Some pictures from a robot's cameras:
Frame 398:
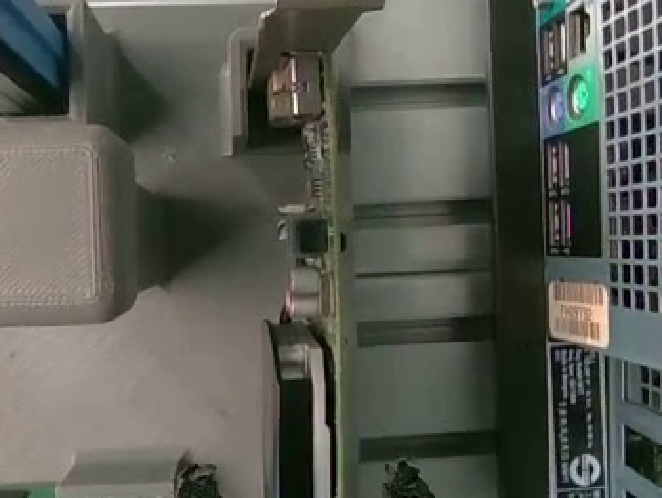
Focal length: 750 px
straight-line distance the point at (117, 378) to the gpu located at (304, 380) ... 9.6 centimetres
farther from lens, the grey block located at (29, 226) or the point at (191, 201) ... the point at (191, 201)
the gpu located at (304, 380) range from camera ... 17.2 centimetres
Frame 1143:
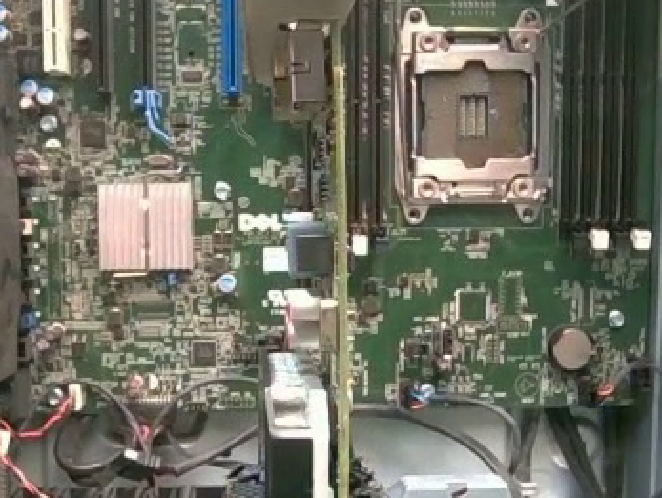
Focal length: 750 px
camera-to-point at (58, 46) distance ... 33.7 centimetres
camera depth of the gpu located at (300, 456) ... 12.3 centimetres
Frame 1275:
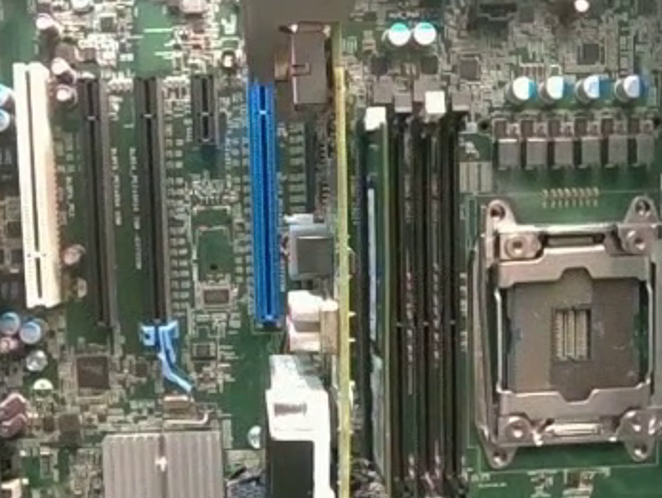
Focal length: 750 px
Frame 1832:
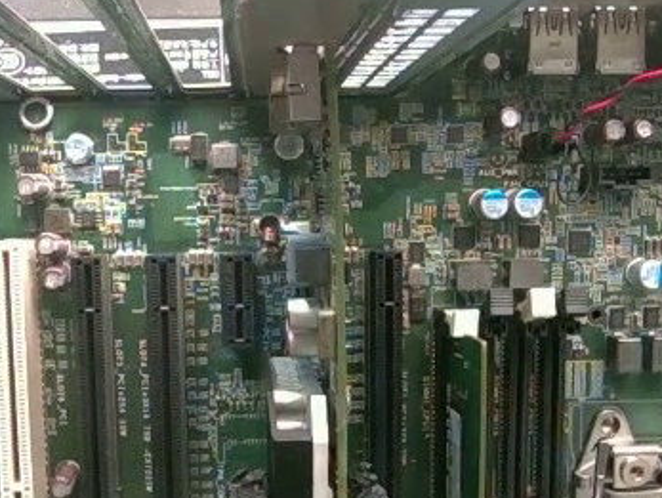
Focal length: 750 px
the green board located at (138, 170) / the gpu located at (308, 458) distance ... 10.7 centimetres
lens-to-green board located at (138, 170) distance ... 20.7 centimetres
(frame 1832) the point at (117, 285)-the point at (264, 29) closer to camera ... the point at (264, 29)
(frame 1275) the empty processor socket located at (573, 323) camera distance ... 29.5 centimetres
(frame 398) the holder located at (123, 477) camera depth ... 22.5 centimetres
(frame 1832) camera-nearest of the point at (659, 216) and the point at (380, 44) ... the point at (380, 44)
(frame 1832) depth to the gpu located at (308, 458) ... 13.4 centimetres
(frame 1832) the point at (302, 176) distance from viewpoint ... 21.2 centimetres
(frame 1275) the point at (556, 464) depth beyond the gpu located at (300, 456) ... 17.4 centimetres
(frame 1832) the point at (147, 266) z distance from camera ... 20.6 centimetres
